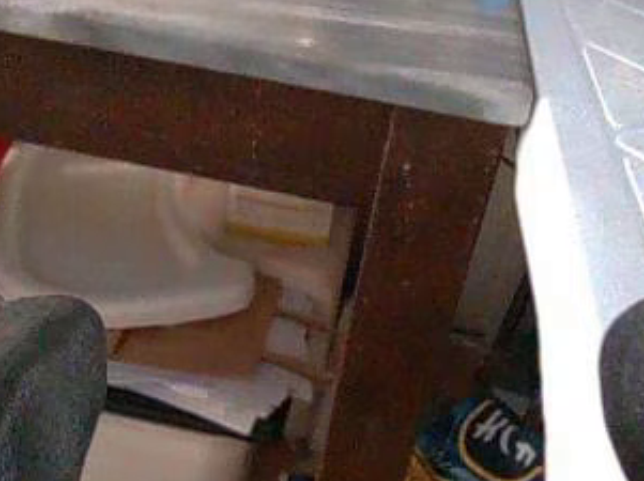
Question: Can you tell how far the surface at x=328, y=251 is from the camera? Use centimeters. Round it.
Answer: roughly 106 centimeters

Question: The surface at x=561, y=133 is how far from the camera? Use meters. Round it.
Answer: roughly 0.39 meters

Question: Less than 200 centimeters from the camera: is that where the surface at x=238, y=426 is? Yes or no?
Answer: yes

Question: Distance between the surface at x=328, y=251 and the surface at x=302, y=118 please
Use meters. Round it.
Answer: roughly 0.59 meters

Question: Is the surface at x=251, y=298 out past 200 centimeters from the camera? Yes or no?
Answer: no

